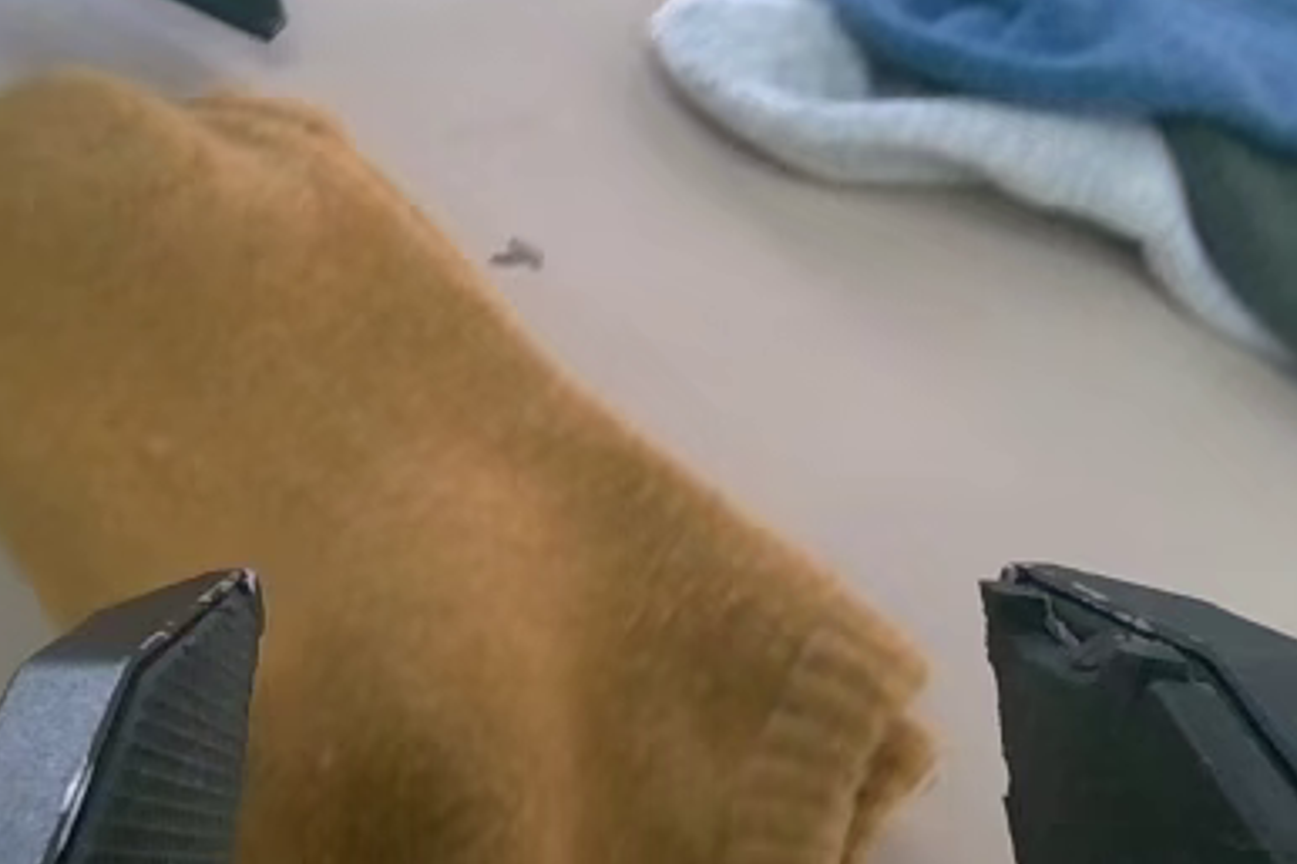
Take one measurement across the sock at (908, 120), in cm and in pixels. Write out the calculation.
Physical size ≈ 11.1 cm
Edge pixels: (660, 13), (1197, 245)
Size in the image = √((1197 - 660)² + (245 - 13)²) = 585 px
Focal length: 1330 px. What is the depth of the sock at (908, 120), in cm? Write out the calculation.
Distance = focal length × physical size / size in the image = 1330 × 11.1 / 585 = 25.2 cm
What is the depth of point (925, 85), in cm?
24.7
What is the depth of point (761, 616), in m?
0.15
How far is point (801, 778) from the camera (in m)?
0.13
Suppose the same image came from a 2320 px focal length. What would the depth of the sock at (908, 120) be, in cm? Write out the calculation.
Distance = focal length × physical size / size in the image = 2320 × 11.1 / 585 = 44.0 cm
